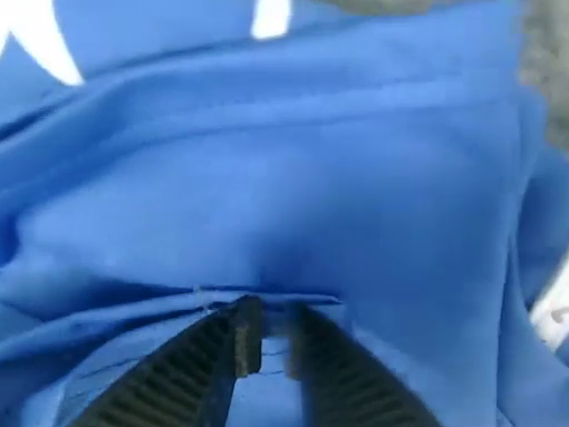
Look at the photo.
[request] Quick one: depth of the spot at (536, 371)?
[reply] About 11.3 cm
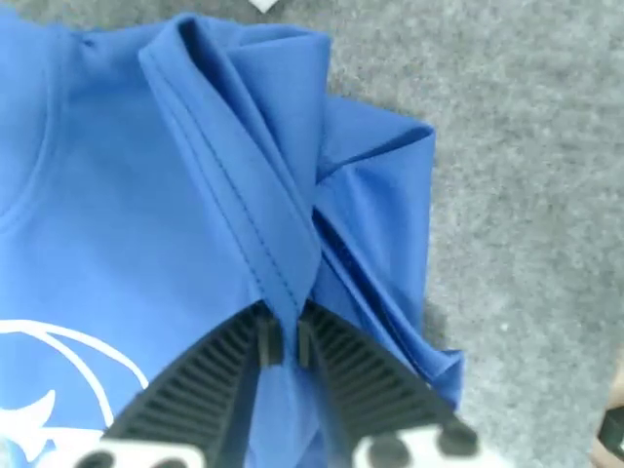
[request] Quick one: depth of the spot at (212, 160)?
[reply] About 12.6 cm
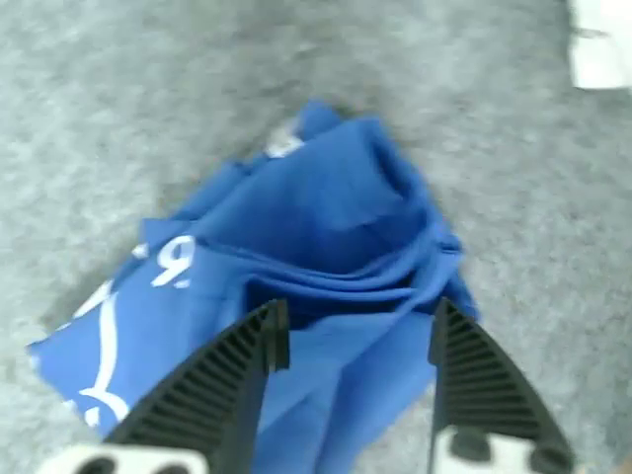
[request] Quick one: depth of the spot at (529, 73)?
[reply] About 18.1 cm
